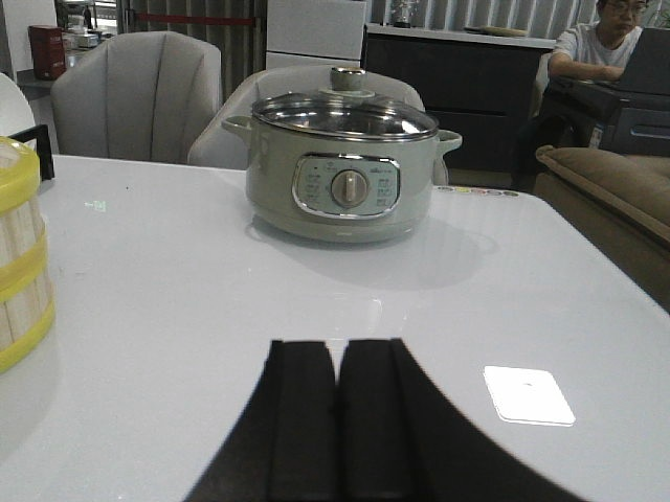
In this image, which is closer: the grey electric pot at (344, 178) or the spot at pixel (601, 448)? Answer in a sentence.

Weighing the grey electric pot at (344, 178) against the spot at pixel (601, 448) for camera distance, the nearer is the spot at pixel (601, 448).

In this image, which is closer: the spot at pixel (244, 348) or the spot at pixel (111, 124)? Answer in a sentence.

Weighing the spot at pixel (244, 348) against the spot at pixel (111, 124) for camera distance, the nearer is the spot at pixel (244, 348).

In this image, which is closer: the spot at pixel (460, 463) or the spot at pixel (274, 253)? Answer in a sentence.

Weighing the spot at pixel (460, 463) against the spot at pixel (274, 253) for camera distance, the nearer is the spot at pixel (460, 463).

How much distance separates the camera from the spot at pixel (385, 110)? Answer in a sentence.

The camera is separated from the spot at pixel (385, 110) by 63.6 cm.

